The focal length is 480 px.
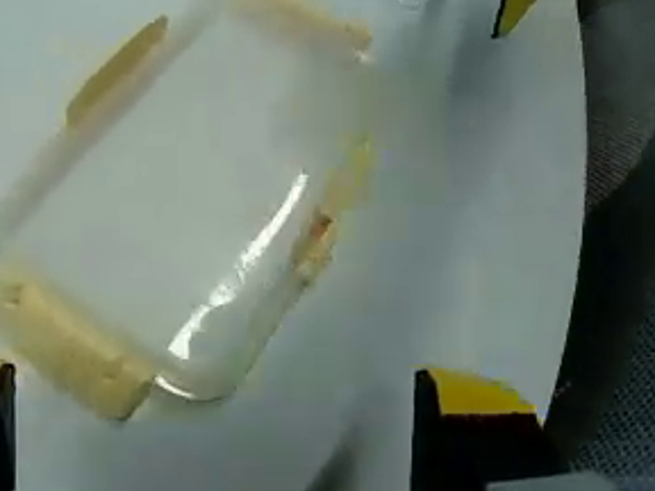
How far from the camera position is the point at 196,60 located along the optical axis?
20.7 cm

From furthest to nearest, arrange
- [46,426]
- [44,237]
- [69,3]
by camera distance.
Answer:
[69,3]
[44,237]
[46,426]

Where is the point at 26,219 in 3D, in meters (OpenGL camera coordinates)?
(-0.113, 0.006, -0.158)

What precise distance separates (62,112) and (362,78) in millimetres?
143

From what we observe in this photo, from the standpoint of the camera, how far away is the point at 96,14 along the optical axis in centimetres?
20.3

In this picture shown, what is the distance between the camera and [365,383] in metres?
0.174

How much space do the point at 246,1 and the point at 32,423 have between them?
0.224 m

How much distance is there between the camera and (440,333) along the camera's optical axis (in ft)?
0.621

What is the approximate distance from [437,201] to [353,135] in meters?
0.048

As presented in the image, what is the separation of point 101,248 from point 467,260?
149 mm

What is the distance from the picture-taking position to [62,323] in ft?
0.482

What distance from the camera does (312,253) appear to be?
0.187 meters

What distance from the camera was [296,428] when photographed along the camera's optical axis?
0.530 feet

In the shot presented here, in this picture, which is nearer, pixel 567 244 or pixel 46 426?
pixel 46 426

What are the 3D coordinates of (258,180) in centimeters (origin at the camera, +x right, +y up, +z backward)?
(-2.8, 2.6, -19.2)

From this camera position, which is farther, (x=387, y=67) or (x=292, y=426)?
(x=387, y=67)

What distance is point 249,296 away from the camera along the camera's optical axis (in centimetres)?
17.4

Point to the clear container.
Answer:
(183, 205)
